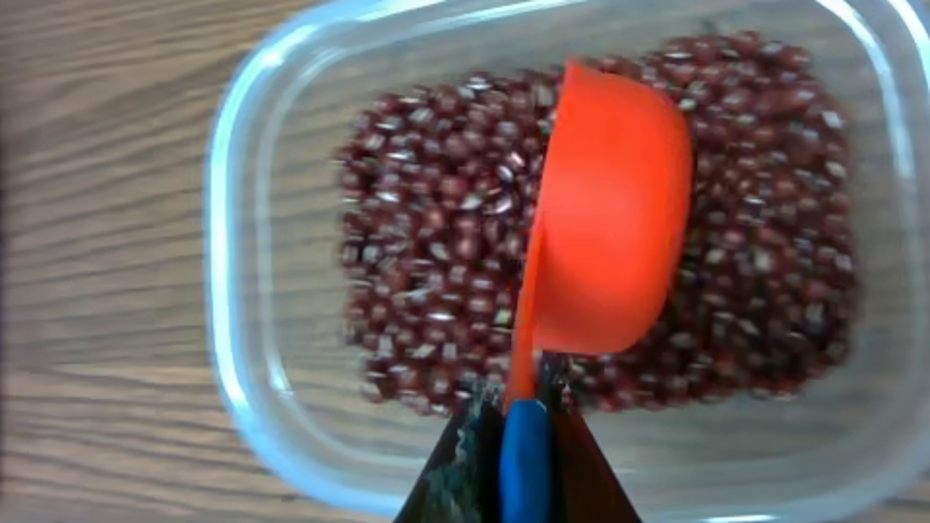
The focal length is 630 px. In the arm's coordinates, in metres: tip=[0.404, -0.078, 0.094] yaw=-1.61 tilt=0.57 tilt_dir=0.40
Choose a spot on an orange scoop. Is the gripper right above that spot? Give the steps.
Orange scoop: pixel (613, 215)
Going straight down, the gripper lands at: (606, 360)
Offset right in the image ≈ 0.009 m
Offset up in the image ≈ 0.034 m
Image right, in the arm's axes = (cos(yaw), sin(yaw)) = (cos(-1.61), sin(-1.61)) = (-0.039, -0.999)
Image up, in the arm's axes = (-sin(yaw), cos(yaw)) = (0.999, -0.039)
Move = offset right × image right + offset up × image up = 0.009 × (-0.039, -0.999) + 0.034 × (0.999, -0.039) = (0.034, -0.010) m
Goal = tip + move = (0.404, -0.078) + (0.034, -0.010) = (0.438, -0.088) m
Distance to move = √(0.034² + (-0.010)²) = 0.035 m
Lined up (within 0.02 m)? 0.035 ≥ 0.02, so no
